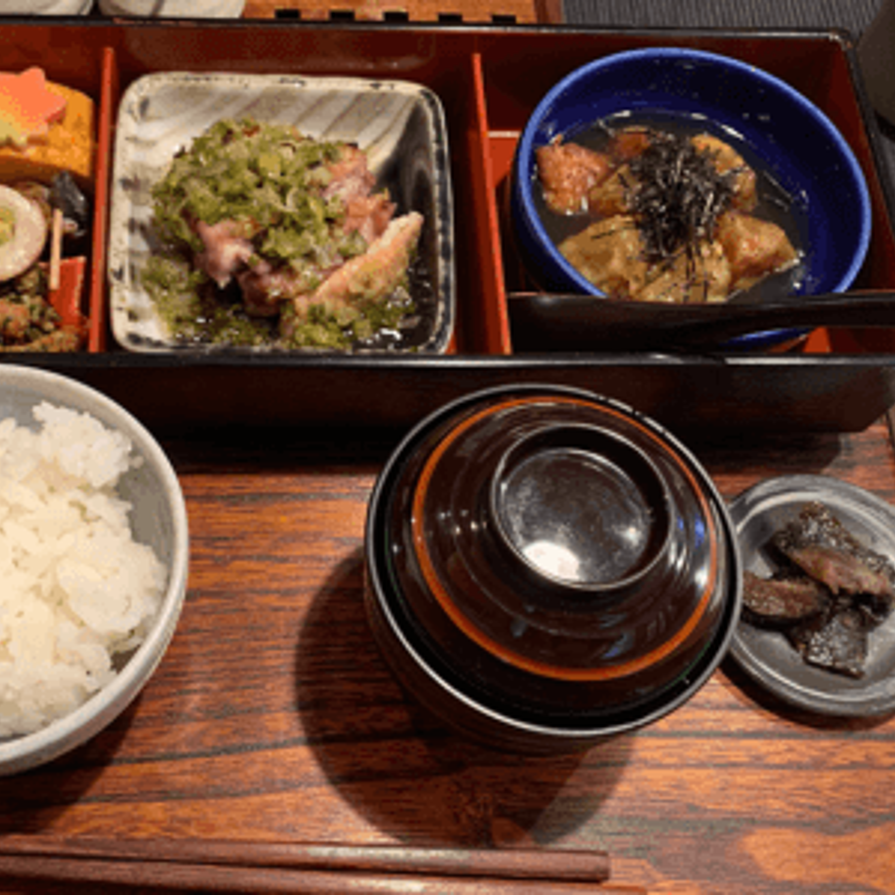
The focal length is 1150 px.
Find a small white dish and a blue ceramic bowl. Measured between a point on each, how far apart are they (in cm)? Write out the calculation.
Small white dish: at (314, 114), depth ≈ 39.6 cm
Blue ceramic bowl: at (726, 111), depth ≈ 39.2 cm
Offset across the image ≈ 14.0 cm
Depth offset = 39.6 - 39.2 = 0.4 cm
Distance = sqrt(offset across the image^2 + depth offset^2) = sqrt(14.0^2 + 0.4^2) = 14.0 cm
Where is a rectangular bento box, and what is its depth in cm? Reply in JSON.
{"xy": [269, 386], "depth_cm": 31.7}
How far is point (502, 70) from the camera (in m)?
0.391
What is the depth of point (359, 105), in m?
0.392
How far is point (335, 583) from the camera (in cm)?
32.2
